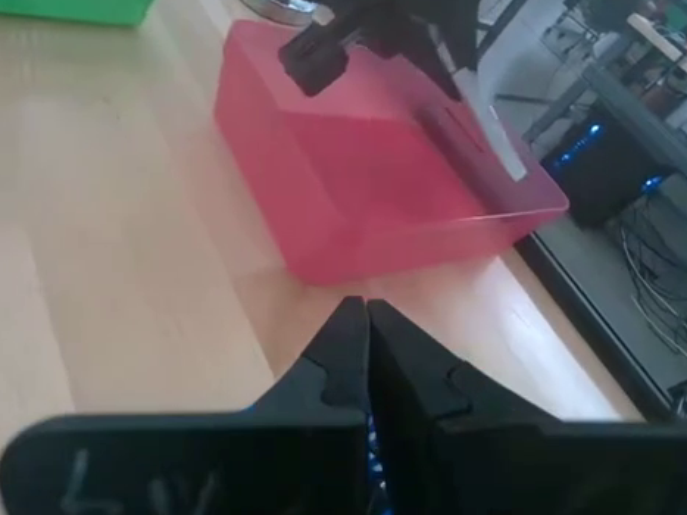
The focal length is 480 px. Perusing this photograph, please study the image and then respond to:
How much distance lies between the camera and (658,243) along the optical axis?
109.93 inches

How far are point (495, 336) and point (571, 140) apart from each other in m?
2.736

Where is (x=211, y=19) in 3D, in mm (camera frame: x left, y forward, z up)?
(128, 447, 228)

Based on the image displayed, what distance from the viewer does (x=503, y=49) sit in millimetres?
3637

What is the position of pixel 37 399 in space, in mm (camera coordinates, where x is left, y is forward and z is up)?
(128, 192, -59)

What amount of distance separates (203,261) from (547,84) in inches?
150.17

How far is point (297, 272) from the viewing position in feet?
0.979

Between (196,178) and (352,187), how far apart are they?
0.133 meters

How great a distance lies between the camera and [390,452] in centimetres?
7.7

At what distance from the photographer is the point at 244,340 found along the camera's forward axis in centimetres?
25.9

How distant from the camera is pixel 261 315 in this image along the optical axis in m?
0.274

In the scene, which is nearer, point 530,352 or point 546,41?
point 530,352

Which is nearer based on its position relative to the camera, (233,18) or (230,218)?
(230,218)

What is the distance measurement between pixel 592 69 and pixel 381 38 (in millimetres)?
3031

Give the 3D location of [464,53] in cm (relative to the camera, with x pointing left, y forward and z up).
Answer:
(-7.7, 30.4, 13.0)

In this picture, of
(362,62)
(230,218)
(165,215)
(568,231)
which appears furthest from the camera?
(568,231)

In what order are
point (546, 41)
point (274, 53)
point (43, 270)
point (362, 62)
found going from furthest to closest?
point (546, 41) > point (362, 62) > point (274, 53) > point (43, 270)

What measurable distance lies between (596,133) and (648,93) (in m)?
0.584

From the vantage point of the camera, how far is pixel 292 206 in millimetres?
287

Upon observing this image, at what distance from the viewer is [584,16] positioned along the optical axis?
3.396 metres

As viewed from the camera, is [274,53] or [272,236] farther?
[274,53]

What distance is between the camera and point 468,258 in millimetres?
402

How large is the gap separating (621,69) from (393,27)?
3301mm
